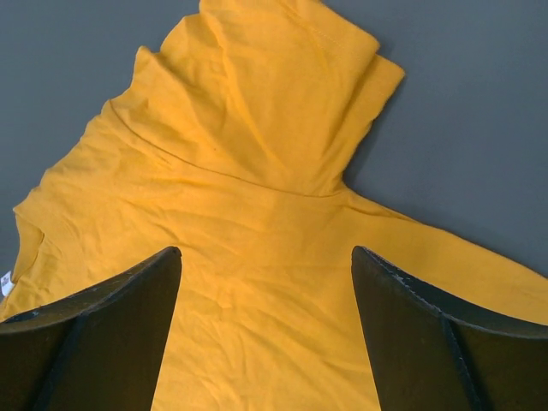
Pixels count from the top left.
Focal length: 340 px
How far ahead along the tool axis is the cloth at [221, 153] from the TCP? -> 9.6 centimeters
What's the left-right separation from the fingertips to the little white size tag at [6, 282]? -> 23.2 centimeters to the left
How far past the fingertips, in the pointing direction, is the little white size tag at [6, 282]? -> 5.8 centimeters
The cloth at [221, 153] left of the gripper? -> yes
